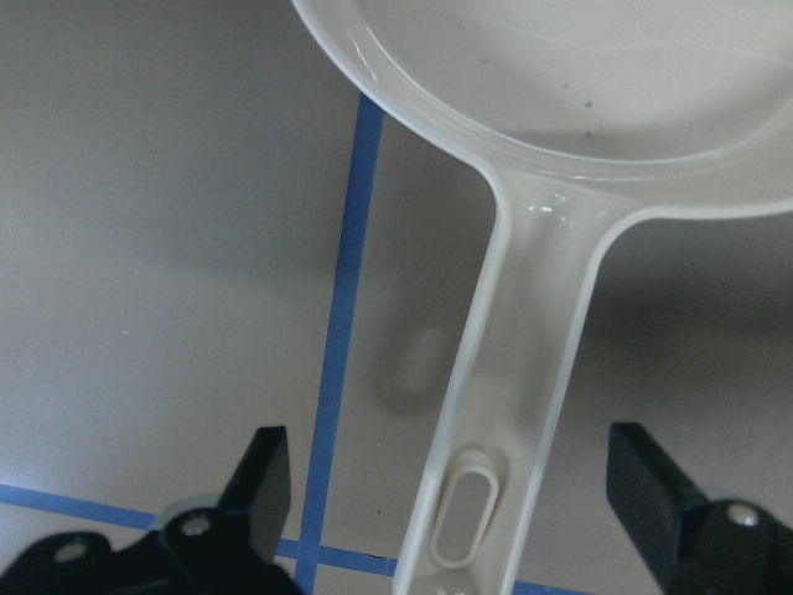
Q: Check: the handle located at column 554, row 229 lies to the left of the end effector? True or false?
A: False
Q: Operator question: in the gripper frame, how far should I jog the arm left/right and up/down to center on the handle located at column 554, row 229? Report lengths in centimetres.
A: Right: 3.6 cm / up: 5.3 cm
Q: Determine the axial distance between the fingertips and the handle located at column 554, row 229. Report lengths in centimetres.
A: Roughly 4.2 cm
